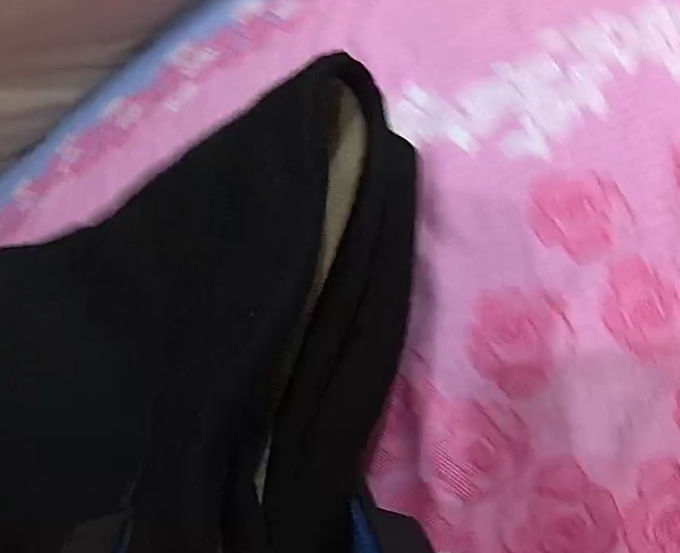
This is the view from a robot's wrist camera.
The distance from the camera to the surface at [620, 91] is 7.0 in.
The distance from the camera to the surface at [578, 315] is 5.6 in.
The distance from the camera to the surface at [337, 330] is 5.4 in.
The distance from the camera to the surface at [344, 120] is 6.8 in.
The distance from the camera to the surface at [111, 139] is 17.9 in.
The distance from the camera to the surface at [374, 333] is 5.6 in.
